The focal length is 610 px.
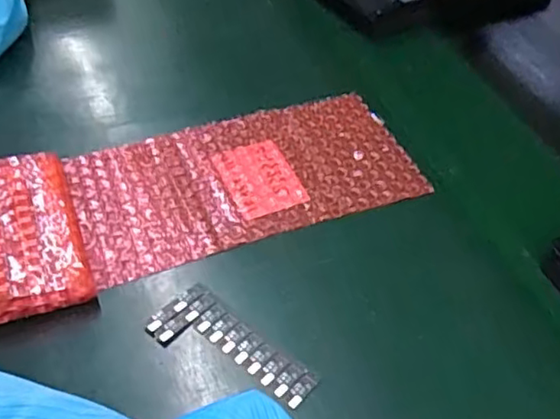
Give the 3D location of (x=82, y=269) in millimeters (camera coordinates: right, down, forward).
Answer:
(-117, 36, 364)

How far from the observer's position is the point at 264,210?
423 mm

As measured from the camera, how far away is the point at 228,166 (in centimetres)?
45.3

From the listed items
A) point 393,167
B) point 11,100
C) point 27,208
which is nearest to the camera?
point 27,208

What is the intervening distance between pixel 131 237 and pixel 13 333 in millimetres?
94

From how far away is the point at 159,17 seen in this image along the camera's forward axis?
0.61 metres

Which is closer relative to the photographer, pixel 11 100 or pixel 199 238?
pixel 199 238

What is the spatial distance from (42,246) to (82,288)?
0.04m

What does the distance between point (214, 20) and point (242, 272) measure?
12.81 inches

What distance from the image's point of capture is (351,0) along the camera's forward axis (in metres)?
0.61

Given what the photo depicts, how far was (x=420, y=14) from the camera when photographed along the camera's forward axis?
636 millimetres

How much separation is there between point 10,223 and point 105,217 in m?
0.06

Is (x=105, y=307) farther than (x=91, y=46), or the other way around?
(x=91, y=46)

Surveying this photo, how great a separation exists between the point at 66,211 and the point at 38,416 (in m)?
0.18

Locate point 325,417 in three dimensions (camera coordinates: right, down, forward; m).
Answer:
(0.024, 0.113, 0.325)

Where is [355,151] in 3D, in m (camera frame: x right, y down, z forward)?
(0.058, -0.044, 0.468)

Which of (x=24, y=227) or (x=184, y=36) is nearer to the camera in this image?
(x=24, y=227)

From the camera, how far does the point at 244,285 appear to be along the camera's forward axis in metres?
0.38

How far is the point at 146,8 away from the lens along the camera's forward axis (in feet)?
2.03

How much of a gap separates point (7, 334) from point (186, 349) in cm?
10.2

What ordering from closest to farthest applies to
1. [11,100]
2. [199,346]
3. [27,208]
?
1. [199,346]
2. [27,208]
3. [11,100]

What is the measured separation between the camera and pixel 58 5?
631mm

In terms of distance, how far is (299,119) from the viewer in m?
0.49
